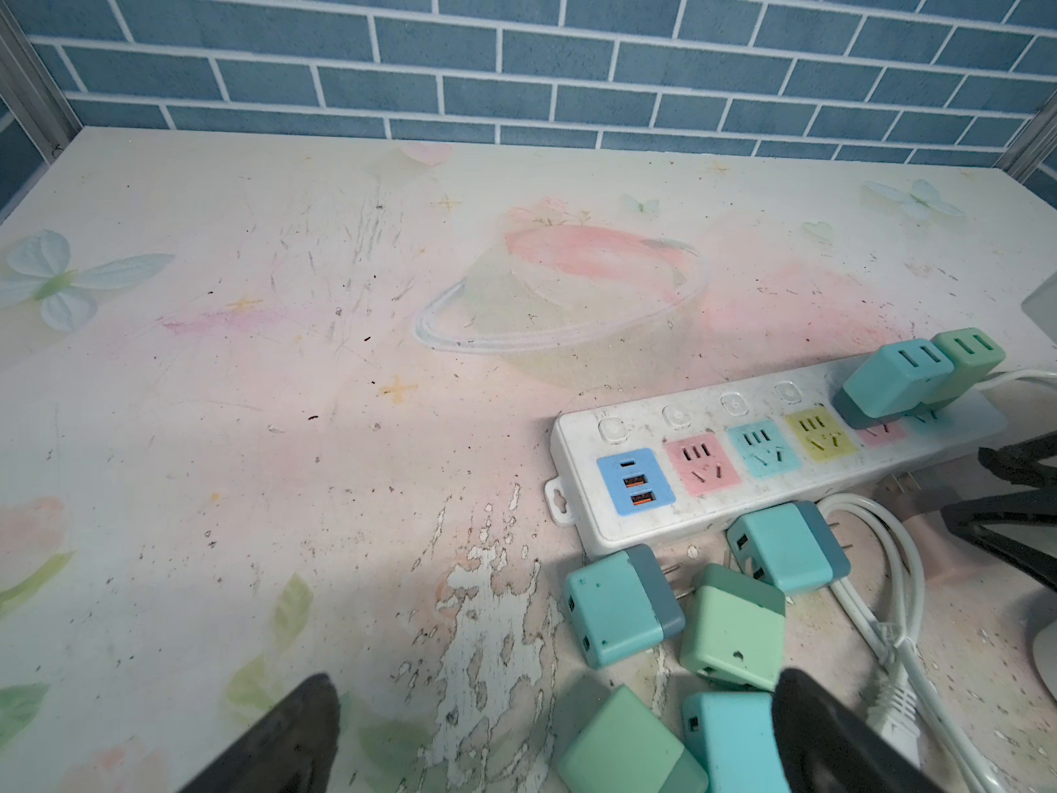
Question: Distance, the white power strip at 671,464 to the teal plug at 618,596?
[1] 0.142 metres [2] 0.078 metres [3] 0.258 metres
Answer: 2

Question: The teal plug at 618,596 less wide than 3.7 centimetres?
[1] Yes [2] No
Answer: 2

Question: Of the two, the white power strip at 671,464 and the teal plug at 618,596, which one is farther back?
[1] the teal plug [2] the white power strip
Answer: 2

